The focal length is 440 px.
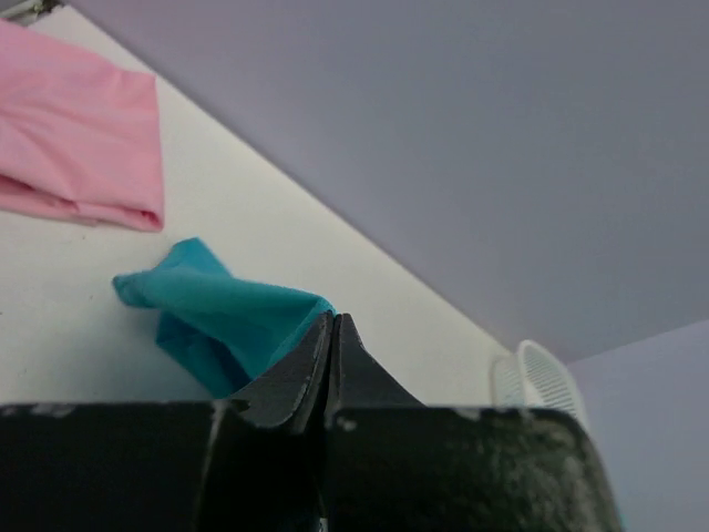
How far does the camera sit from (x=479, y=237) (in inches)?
30.75

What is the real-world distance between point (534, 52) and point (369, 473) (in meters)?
0.627

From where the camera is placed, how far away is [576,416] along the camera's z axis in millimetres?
924

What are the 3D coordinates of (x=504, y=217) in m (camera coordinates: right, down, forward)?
(0.258, -0.090, 0.737)

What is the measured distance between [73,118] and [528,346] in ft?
2.820

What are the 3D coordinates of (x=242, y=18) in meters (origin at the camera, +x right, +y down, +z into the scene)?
(-0.146, -0.335, 0.572)

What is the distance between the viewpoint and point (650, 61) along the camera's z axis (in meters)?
0.523

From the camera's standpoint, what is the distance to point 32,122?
1.455ft

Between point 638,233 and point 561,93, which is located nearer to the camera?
point 561,93

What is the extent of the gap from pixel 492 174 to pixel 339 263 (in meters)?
0.283

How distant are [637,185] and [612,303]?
0.285m

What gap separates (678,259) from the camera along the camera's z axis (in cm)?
74.0

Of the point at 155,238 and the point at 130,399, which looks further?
the point at 155,238

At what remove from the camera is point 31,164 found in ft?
1.385

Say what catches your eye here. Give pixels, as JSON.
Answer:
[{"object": "cloth", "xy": [227, 315]}]

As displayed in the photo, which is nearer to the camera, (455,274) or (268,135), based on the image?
(268,135)

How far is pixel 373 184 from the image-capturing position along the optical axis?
0.735m

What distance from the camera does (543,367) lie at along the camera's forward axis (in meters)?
0.965
